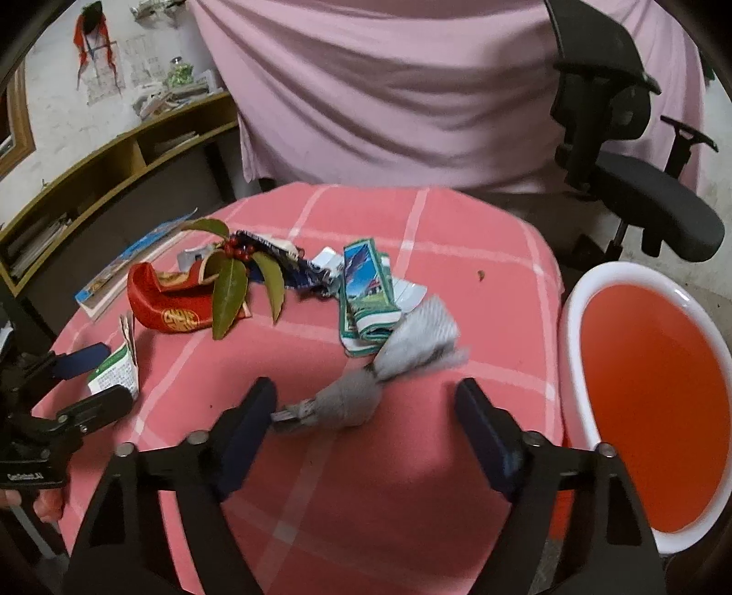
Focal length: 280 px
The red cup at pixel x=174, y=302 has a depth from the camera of 15 centimetres.
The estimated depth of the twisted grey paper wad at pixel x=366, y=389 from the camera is 12 centimetres.
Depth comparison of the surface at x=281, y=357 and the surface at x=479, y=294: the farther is the surface at x=479, y=294.
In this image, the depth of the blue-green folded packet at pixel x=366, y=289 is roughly 15 centimetres.
